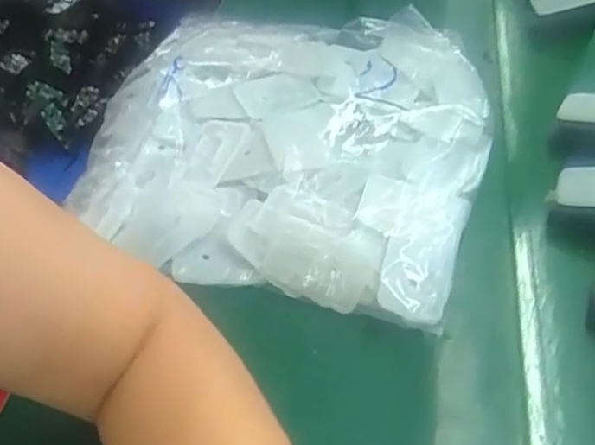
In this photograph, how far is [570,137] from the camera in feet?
1.661

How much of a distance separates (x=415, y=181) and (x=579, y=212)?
0.415 feet

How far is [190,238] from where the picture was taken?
0.429m

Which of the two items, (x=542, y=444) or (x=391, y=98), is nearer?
(x=542, y=444)

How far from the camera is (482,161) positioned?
18.61 inches

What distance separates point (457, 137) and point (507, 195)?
0.224ft

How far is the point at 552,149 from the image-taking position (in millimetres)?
512

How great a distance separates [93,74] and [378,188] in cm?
55.4

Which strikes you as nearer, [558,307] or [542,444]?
[542,444]

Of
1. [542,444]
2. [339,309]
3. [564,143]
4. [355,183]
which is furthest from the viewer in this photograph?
[564,143]

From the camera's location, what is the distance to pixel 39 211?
254 mm

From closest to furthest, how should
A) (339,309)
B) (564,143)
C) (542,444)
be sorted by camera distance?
(542,444) → (339,309) → (564,143)

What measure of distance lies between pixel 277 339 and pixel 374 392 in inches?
2.66

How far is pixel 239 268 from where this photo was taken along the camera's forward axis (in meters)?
0.415

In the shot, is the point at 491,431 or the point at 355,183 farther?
the point at 355,183

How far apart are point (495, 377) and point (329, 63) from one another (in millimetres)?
298

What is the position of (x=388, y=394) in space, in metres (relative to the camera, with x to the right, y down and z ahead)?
(0.051, 0.097, 0.357)

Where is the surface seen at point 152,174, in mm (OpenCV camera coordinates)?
(-107, -36, 463)

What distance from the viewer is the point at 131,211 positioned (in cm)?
43.8

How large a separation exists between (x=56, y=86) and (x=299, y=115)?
458 millimetres

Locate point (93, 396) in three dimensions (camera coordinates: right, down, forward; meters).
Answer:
(-0.089, 0.076, 0.272)

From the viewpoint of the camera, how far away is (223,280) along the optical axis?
415 millimetres

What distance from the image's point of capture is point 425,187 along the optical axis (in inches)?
16.67
